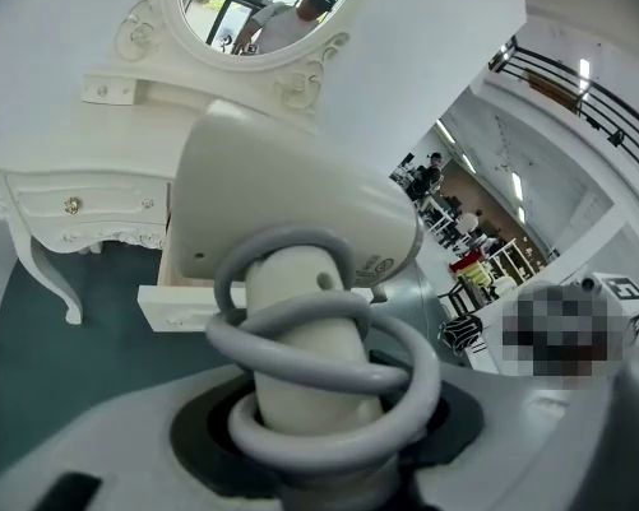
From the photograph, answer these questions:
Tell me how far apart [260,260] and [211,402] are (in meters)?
0.064

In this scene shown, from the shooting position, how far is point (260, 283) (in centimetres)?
8.1

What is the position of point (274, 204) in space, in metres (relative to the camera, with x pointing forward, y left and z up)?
(0.087, 0.021, 0.024)

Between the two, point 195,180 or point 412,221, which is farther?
point 412,221

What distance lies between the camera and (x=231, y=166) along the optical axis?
0.075 meters

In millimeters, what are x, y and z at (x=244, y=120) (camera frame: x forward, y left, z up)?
(73, 33, 61)

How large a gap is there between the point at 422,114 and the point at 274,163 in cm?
105.0

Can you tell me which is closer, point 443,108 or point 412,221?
point 412,221

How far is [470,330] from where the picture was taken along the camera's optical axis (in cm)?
155.3

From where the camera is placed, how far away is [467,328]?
1.578 meters

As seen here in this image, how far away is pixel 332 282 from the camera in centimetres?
8.7

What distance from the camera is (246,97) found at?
488mm

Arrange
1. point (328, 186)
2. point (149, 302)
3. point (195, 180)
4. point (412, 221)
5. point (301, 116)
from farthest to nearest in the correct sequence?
1. point (301, 116)
2. point (149, 302)
3. point (412, 221)
4. point (328, 186)
5. point (195, 180)

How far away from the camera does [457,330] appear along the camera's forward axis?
1.662 m

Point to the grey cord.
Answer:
[328,375]

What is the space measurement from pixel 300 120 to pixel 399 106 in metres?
0.465

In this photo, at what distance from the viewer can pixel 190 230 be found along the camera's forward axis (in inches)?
3.16

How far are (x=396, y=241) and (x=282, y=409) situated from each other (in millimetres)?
107
